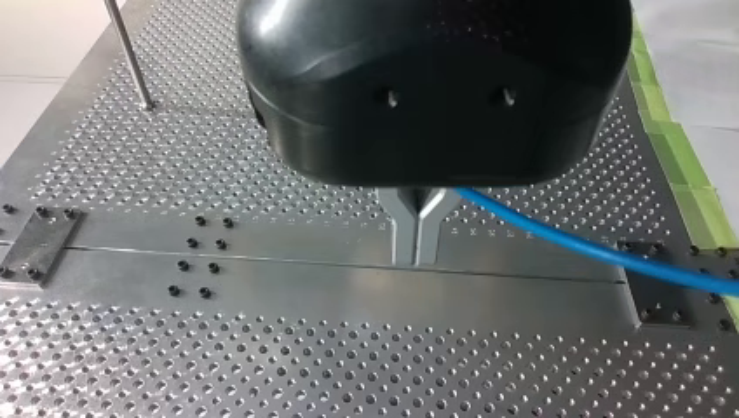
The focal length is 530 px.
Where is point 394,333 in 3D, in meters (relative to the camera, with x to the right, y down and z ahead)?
(0.018, 0.101, 0.494)

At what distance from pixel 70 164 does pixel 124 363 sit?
28.6 centimetres

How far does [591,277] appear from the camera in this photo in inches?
21.25

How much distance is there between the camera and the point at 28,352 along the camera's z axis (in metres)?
0.473

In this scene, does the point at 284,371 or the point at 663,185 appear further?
the point at 663,185

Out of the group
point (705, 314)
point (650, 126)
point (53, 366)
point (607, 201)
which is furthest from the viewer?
point (650, 126)

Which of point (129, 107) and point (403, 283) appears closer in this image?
point (403, 283)

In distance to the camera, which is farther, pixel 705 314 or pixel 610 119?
pixel 610 119

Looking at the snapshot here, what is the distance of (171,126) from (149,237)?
186mm

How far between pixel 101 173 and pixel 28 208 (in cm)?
8.3

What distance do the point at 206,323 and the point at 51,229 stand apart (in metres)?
0.214

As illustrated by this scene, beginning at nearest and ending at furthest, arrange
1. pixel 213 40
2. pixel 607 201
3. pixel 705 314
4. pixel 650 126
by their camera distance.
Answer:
pixel 705 314 → pixel 607 201 → pixel 650 126 → pixel 213 40

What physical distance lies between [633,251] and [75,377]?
21.59 inches

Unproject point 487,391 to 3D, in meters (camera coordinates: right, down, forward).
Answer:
(0.097, 0.143, 0.459)

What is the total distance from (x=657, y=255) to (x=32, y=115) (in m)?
1.854

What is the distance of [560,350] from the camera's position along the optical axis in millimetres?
486

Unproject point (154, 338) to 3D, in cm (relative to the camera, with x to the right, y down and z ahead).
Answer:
(-20.2, 10.3, 48.5)

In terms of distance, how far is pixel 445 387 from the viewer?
46.0cm

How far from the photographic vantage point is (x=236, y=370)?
0.472 meters

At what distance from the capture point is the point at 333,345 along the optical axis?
0.484 m

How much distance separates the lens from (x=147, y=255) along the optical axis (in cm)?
54.6

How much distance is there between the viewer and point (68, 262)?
538 millimetres

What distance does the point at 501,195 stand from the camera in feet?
2.009
